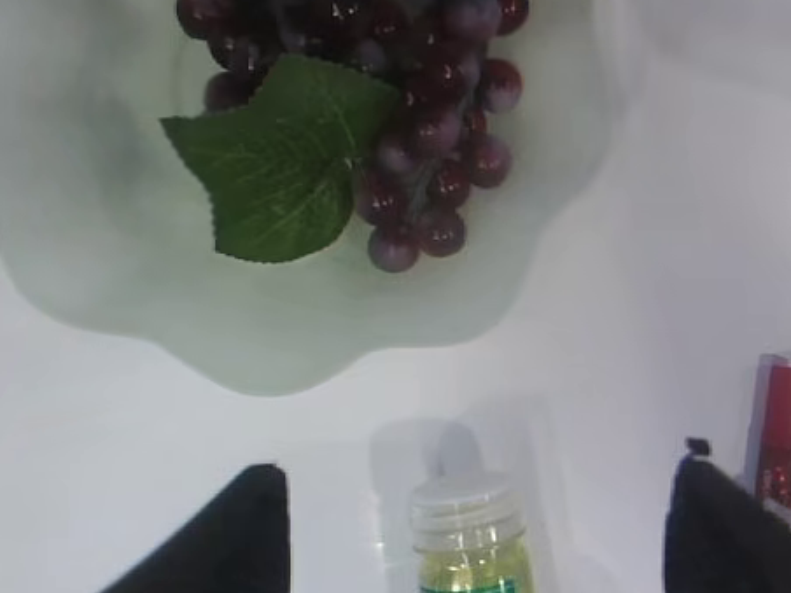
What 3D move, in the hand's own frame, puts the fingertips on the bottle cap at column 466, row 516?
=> left: 0.002 meters, then down: 0.109 meters, then forward: 0.154 meters
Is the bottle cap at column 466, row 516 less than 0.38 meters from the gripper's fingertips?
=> yes
